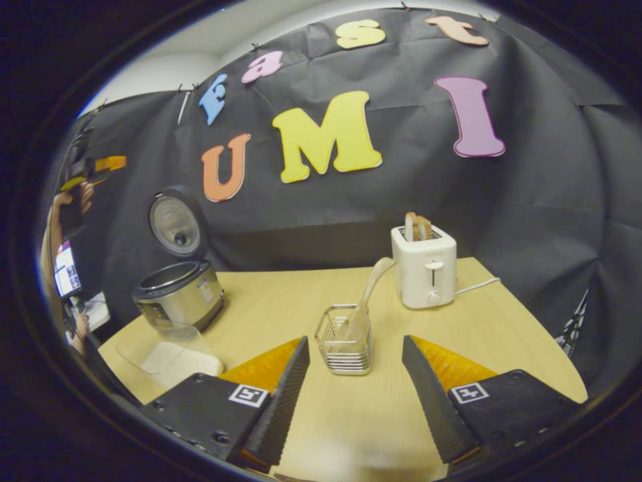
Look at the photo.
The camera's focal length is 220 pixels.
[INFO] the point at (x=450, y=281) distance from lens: 0.398 m
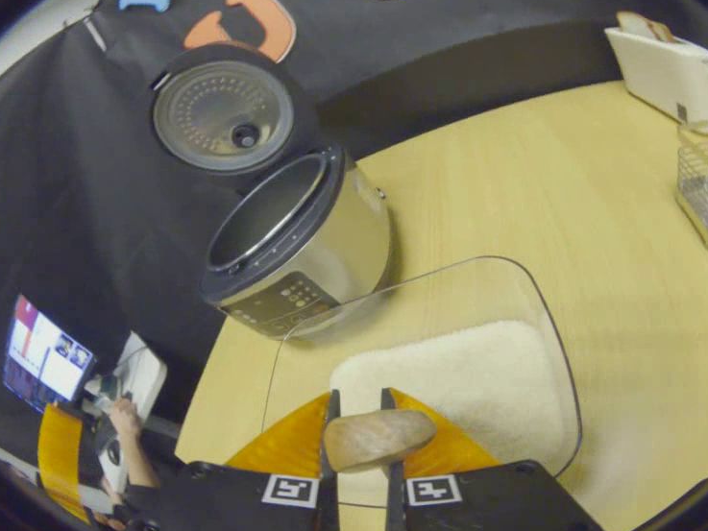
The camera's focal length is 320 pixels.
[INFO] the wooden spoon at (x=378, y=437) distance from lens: 0.089 m
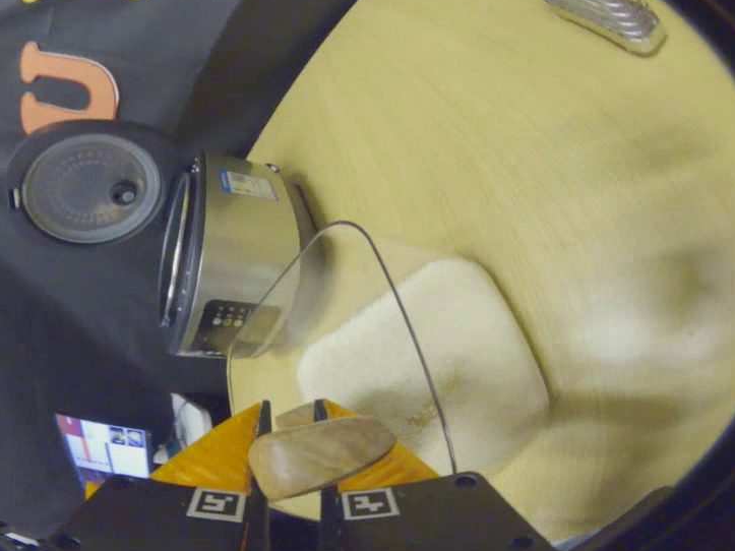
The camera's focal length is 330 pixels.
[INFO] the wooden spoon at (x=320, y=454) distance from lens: 0.082 m
